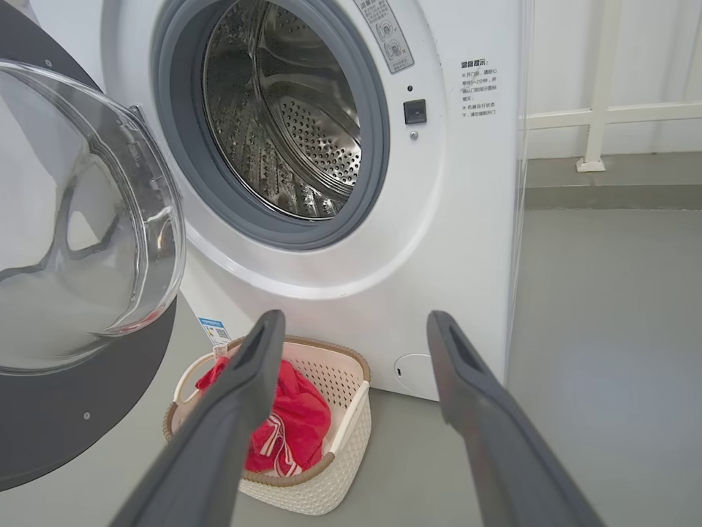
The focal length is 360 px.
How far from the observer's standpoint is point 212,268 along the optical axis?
0.58 m

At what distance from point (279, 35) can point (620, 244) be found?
33.40 inches

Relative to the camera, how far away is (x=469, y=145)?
1.067ft

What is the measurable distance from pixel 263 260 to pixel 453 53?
381 millimetres

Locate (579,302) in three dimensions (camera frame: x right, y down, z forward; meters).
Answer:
(0.447, 0.076, 0.698)

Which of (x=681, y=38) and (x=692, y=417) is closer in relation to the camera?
(x=692, y=417)

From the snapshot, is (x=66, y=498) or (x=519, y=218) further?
(x=66, y=498)

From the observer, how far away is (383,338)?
517mm

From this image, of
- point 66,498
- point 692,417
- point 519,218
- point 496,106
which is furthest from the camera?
point 66,498

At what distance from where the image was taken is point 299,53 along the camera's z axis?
58.8cm

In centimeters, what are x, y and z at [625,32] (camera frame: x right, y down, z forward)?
(67.6, -56.8, 84.9)

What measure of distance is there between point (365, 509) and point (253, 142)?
577mm

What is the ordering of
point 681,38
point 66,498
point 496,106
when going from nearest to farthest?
point 496,106 < point 66,498 < point 681,38

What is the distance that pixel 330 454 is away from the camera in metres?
0.40

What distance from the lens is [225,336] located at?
0.69 metres

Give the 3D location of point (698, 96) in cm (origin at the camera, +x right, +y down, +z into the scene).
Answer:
(87.6, -41.9, 86.3)

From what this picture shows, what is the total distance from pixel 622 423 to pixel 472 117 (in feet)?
1.56

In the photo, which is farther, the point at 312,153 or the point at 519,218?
the point at 312,153

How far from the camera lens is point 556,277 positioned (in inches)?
30.44

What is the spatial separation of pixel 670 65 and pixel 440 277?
3.149ft

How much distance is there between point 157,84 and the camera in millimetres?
433

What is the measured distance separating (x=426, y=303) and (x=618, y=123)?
95.3 cm

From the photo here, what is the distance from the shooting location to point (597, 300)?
27.38 inches
